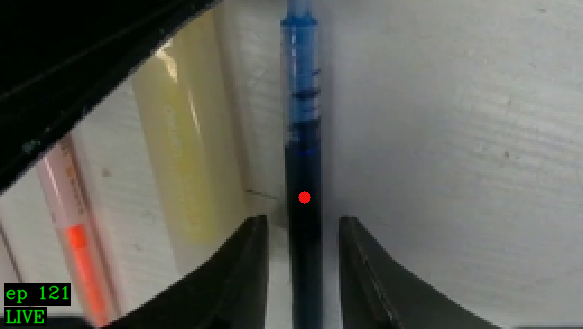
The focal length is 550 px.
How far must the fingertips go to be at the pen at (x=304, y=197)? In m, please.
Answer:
Roughly 0.005 metres.
